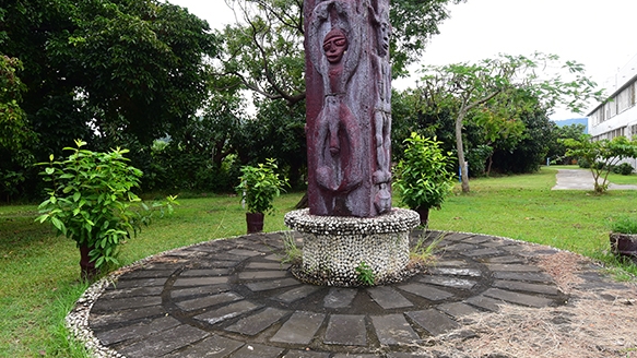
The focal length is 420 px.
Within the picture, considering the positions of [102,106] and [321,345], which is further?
[102,106]

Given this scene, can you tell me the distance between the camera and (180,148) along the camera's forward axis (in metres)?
15.1

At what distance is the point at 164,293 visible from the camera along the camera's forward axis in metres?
3.35

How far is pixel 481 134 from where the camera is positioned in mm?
20256

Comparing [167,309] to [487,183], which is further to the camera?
[487,183]

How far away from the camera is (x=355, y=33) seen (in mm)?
3493

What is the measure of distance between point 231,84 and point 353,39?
6.33 metres

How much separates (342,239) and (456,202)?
25.8 ft

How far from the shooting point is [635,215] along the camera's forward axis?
7.68m

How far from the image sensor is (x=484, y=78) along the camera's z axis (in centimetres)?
1208

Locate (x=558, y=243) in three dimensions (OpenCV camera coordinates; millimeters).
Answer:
(2996, 812, 5217)

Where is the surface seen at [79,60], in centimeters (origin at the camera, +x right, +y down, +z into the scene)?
(-365, -181, 643)

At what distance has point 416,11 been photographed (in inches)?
366

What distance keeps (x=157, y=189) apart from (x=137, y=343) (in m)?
12.6

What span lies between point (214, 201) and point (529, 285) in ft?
31.6

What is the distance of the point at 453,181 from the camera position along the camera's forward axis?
678 centimetres

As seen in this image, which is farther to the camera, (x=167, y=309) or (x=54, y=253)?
(x=54, y=253)

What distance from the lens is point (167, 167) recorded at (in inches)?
569

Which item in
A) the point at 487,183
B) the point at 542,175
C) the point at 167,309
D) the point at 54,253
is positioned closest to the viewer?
the point at 167,309

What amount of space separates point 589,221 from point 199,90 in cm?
740

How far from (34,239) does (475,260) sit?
243 inches

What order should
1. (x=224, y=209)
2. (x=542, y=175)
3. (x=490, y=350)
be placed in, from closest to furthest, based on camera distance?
(x=490, y=350)
(x=224, y=209)
(x=542, y=175)

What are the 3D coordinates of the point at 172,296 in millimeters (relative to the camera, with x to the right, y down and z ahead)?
(-1145, 919, 3269)
